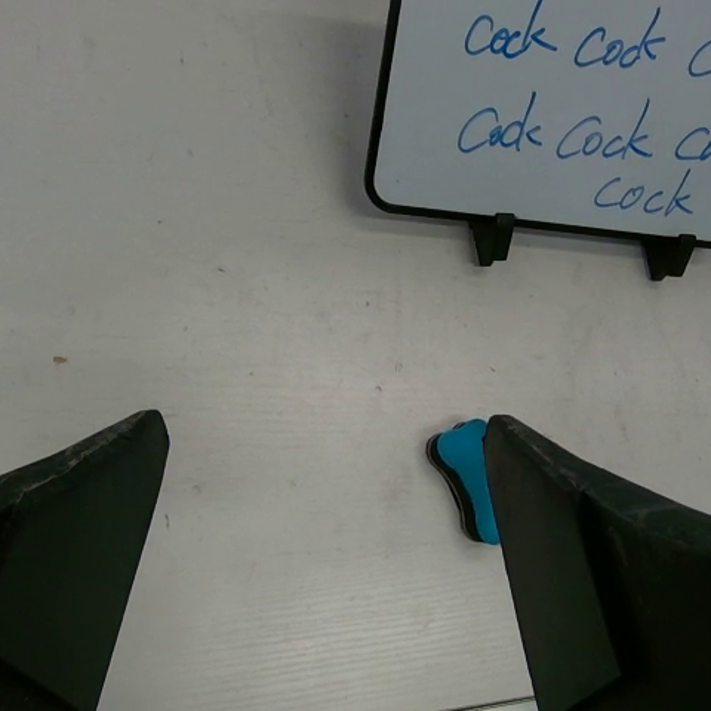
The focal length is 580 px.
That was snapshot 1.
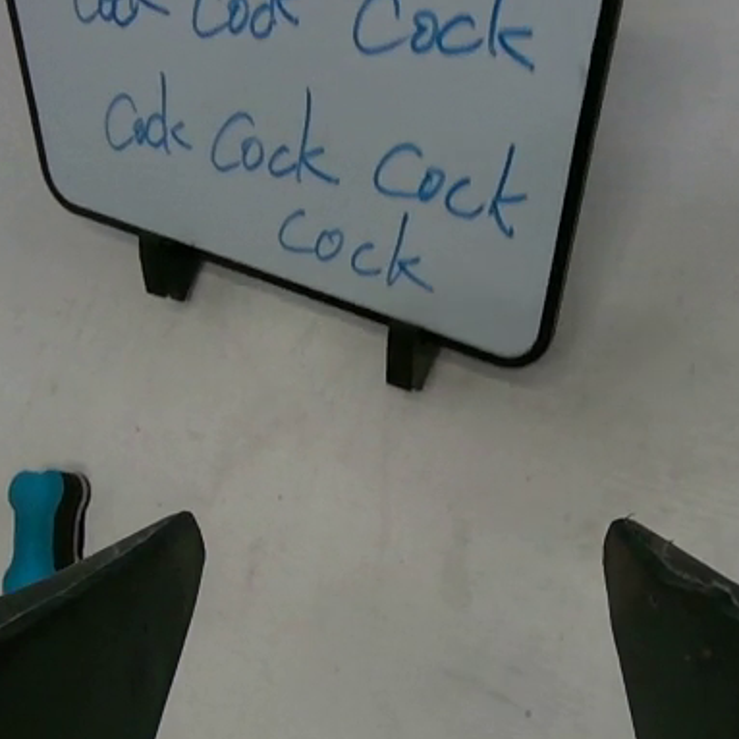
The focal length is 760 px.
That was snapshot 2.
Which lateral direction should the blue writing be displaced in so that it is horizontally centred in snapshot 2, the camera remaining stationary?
Right
